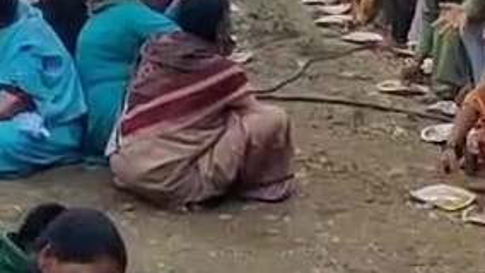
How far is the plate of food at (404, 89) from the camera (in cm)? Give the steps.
Edges: (376, 85), (427, 90)
Actual span ≈ 27.0 cm
Span in the image = sqrt((427 - 376)^2 + (90 - 85)^2) = 51 px
Focal length ≈ 1770 px
Depth = focal length * actual span / span in the image = 1770 * 27.0 / 51 = 937.1 cm
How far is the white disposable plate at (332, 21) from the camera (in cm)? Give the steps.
Edges: (314, 21), (350, 21)
Actual span ≈ 23.3 cm
Span in the image = 350 - 314 = 36 px
Depth = focal length * actual span / span in the image = 1770 * 23.3 / 36 = 1145.6 cm
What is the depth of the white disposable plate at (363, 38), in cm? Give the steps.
Edges: (341, 36), (384, 40)
Actual span ≈ 25.9 cm
Span in the image = sqrt((384 - 341)^2 + (40 - 36)^2) = 43 px
Depth = focal length * actual span / span in the image = 1770 * 25.9 / 43 = 1066.1 cm
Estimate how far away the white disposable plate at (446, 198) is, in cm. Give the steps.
Edges: (409, 191), (473, 205)
Actual span ≈ 26.7 cm
Span in the image = sqrt((473 - 409)^2 + (205 - 191)^2) = 66 px
Depth = focal length * actual span / span in the image = 1770 * 26.7 / 66 = 716.0 cm
